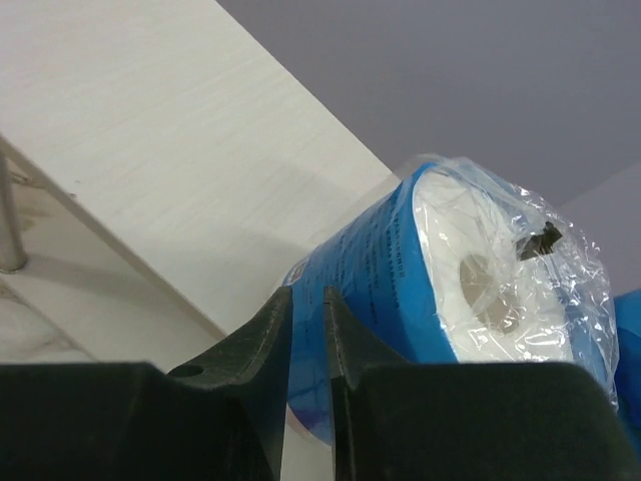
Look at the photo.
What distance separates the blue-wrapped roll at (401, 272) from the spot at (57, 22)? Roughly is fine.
250 mm
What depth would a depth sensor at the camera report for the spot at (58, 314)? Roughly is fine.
408 mm
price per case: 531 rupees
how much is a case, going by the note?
531 rupees
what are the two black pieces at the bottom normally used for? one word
gripping
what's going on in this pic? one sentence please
a white paper-like roll in a blue and clear plastic wrapper is by a pale flat surface, with two black gripper fingers in front of it.
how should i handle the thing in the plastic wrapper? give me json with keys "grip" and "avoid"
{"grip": "hold it gently but firmly around the sides", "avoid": "squashing it or tearing the plastic"}
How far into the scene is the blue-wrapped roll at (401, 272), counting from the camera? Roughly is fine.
132 mm
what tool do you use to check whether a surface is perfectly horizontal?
a spirit level
